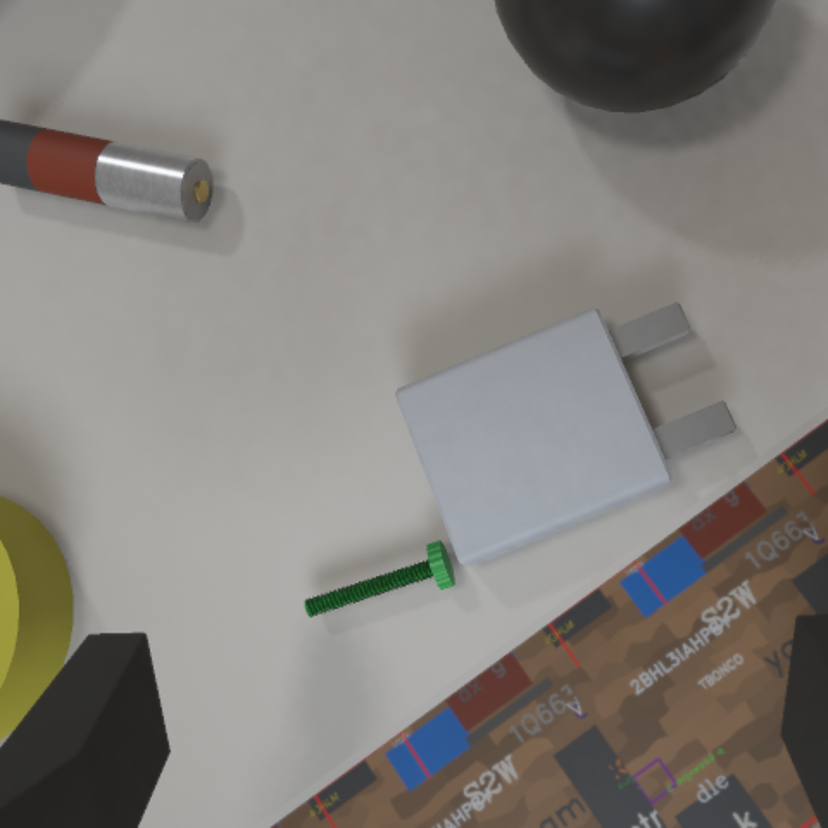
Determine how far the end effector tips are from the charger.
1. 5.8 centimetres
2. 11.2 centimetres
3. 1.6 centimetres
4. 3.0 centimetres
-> 1
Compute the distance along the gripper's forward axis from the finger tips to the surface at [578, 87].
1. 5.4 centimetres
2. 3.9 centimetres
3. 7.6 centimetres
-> 3
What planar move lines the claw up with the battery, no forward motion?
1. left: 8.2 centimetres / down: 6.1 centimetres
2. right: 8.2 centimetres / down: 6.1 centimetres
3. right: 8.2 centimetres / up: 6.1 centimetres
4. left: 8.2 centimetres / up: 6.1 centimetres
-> 4
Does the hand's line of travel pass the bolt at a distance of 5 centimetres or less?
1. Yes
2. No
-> 1
